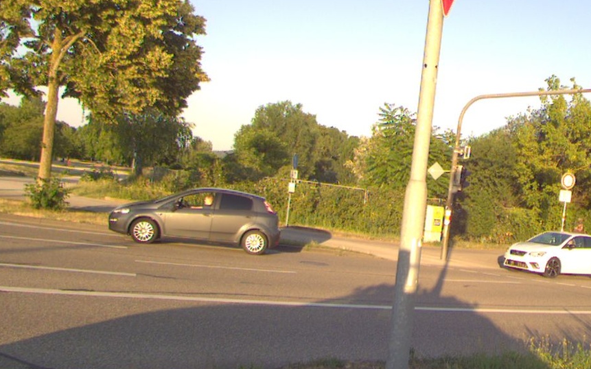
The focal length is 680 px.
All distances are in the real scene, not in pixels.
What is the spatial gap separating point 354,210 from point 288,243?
1360 cm

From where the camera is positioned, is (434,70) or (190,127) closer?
(434,70)

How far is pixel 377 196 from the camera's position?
3075 centimetres

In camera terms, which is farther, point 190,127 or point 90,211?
point 190,127

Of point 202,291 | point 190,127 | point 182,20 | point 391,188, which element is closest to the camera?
point 202,291

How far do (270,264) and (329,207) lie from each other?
615 inches

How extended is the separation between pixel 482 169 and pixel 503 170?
40.7 inches

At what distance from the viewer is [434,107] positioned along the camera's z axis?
475cm

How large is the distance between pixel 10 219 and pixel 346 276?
32.8ft

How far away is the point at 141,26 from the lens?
20.1 metres

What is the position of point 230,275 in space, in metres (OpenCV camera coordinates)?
(-1.11, 1.59, 12.70)

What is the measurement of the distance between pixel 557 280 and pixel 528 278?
0.99 meters

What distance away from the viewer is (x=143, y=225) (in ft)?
55.3

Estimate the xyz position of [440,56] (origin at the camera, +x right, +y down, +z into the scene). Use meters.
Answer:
(1.03, -0.88, 4.76)

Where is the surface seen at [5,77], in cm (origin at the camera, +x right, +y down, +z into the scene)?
(-811, -294, 2181)

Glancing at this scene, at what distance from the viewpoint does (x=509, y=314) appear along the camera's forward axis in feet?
35.4

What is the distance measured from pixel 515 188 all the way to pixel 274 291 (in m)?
27.5

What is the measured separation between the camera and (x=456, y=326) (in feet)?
29.9

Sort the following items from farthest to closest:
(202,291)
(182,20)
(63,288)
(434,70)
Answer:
1. (182,20)
2. (202,291)
3. (63,288)
4. (434,70)

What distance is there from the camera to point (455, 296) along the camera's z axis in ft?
41.5

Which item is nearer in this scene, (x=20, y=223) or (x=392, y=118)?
(x=20, y=223)

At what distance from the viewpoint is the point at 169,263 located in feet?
44.3

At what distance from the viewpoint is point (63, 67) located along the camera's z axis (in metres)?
21.6
